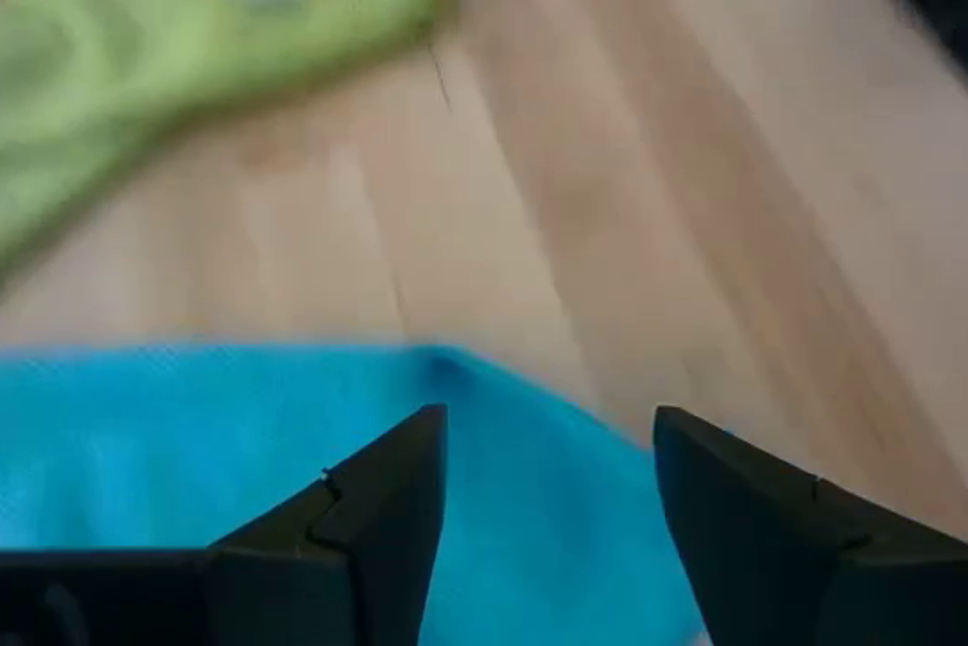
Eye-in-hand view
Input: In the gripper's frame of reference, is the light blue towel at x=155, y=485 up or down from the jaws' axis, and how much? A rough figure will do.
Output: Down: 43 mm
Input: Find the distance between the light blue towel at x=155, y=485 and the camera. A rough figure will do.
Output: 165 mm
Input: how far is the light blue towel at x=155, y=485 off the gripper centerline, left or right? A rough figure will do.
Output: Left: 108 mm
